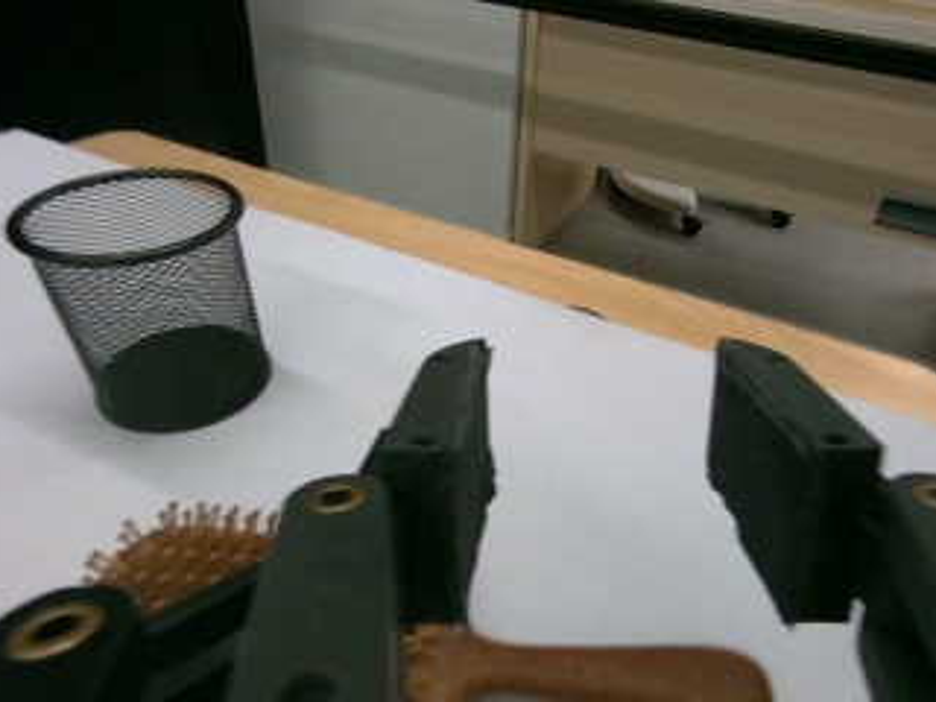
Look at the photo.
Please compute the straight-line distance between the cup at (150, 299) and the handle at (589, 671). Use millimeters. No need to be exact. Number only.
228

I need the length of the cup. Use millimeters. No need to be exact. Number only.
124

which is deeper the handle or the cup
cup

